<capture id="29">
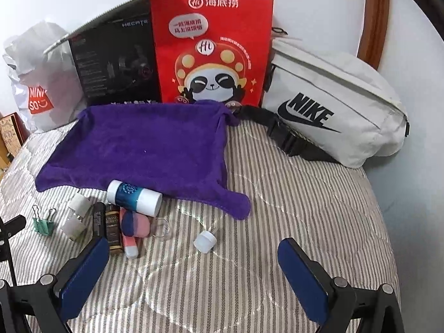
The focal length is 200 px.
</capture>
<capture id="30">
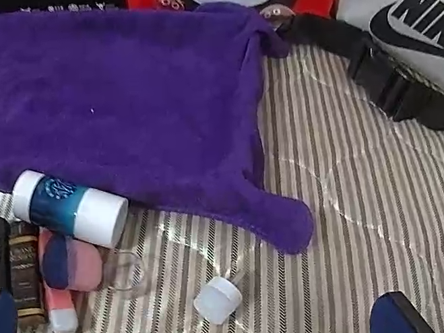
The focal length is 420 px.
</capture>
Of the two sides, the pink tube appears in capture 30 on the left.
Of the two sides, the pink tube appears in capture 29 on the left.
